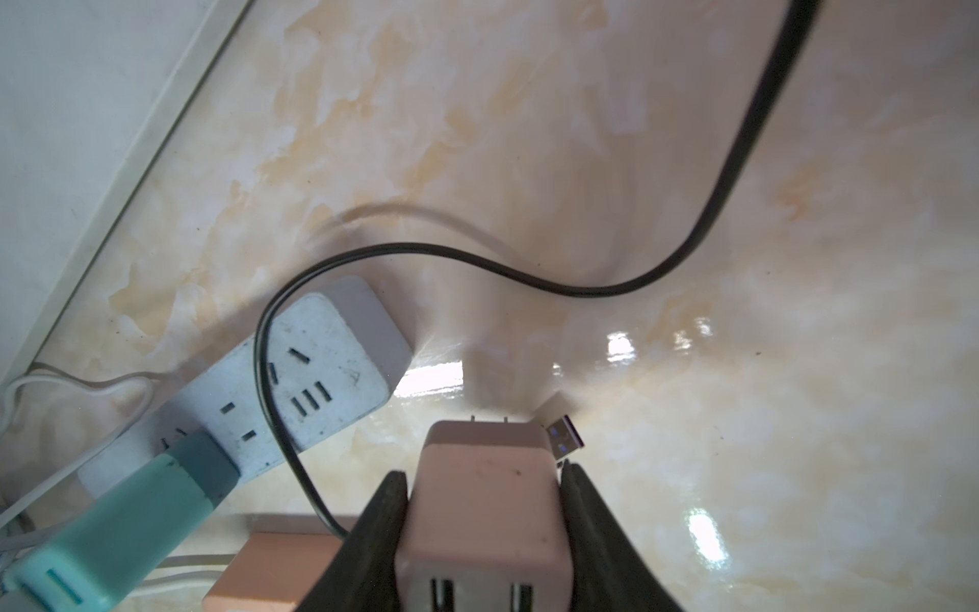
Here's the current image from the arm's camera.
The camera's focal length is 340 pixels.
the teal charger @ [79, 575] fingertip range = 11.8 centimeters.
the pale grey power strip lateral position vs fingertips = Left: 5.0 centimeters.
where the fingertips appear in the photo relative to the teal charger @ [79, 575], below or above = Above.
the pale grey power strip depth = 11.9 centimeters.
